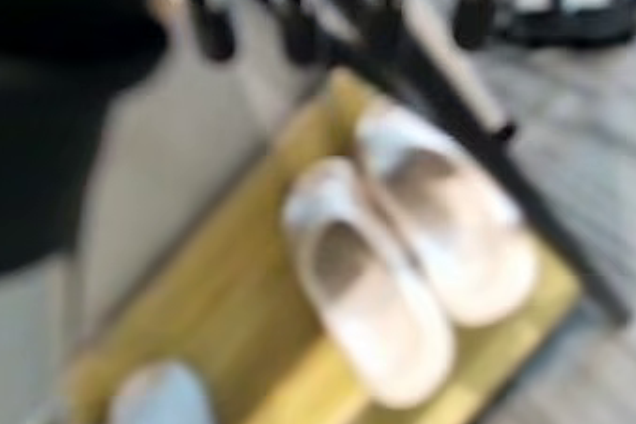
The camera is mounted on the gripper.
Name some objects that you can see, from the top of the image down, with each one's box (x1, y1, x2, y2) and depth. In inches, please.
1. white slipper: [356, 101, 538, 326], 19.5 in
2. white slipper: [283, 158, 454, 409], 21.2 in

